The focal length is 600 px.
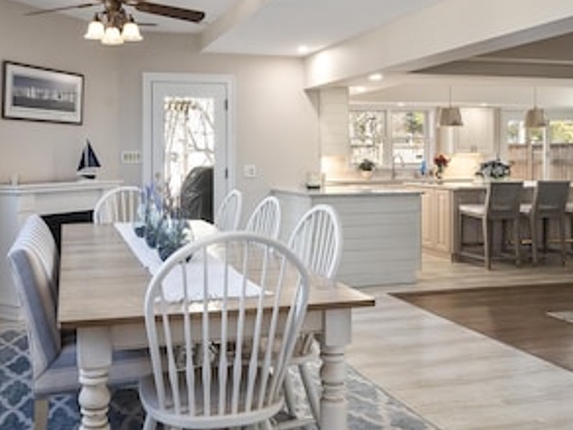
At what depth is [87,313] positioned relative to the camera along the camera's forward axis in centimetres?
175

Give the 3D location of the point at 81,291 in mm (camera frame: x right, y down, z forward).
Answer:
(-721, 264, 2045)

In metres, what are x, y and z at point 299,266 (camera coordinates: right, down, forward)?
(0.03, 0.15, 1.82)

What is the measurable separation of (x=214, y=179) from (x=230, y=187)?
0.19m

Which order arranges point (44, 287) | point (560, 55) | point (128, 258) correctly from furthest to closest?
point (560, 55) > point (128, 258) > point (44, 287)

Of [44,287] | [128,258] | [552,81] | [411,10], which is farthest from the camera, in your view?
[552,81]

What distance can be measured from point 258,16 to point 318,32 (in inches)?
31.9

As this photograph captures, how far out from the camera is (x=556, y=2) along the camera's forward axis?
10.7 ft

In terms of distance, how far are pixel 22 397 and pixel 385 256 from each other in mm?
3662

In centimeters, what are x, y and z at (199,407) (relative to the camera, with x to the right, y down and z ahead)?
(-28, 59, 188)

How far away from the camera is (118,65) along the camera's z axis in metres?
5.68

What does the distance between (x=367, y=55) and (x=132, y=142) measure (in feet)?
7.94

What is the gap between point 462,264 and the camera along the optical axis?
739cm

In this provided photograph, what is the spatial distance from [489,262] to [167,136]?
12.6 feet

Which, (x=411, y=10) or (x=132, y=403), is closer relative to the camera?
(x=132, y=403)

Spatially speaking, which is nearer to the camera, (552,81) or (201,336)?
(201,336)

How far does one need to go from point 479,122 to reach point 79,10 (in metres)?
7.37

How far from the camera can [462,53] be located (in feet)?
14.1

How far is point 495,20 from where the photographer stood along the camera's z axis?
12.1ft

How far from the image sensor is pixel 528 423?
3012mm

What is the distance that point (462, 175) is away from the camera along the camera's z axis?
32.1 ft

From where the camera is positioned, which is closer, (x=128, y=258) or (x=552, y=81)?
(x=128, y=258)

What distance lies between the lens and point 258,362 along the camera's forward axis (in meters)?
1.93
